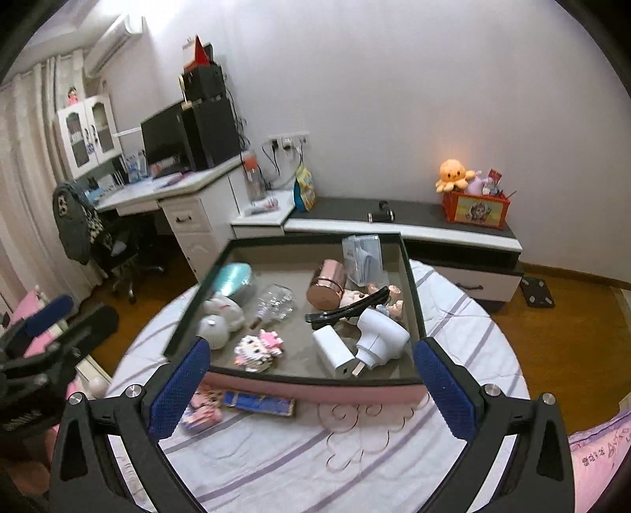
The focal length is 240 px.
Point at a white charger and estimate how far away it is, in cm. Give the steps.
Position in the image: (335, 351)
Opposite edges: (321, 360), (345, 344)
Apparent size = sqrt((345 - 321)**2 + (360 - 344)**2) = 29 px
True size ~ 2.9 cm
Depth = focal length * true size / apparent size = 240 * 2.9 / 29 = 24.0 cm
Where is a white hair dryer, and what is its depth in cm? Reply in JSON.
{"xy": [381, 336], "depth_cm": 22.9}
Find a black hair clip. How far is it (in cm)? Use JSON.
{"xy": [347, 308], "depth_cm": 25.7}
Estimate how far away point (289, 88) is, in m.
1.035
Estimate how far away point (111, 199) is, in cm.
138.1
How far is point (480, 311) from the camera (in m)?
0.278
